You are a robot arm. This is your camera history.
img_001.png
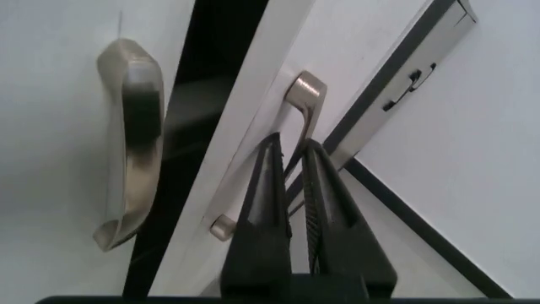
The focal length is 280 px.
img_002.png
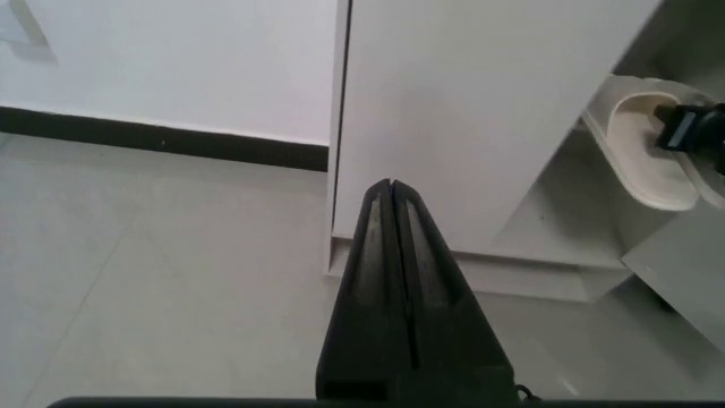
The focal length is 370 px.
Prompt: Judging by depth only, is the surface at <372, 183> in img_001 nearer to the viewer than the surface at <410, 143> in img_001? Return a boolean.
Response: False

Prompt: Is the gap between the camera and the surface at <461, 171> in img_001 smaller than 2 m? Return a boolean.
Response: True

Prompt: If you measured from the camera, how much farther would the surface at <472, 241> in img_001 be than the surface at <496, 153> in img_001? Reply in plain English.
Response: It's 0.185 m deeper.

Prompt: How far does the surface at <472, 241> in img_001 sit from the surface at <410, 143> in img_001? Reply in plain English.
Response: It comes to 0.463 m.

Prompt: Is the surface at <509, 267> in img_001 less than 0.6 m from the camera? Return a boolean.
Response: False

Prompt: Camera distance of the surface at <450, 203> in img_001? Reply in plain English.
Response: About 1.060 m from the camera.

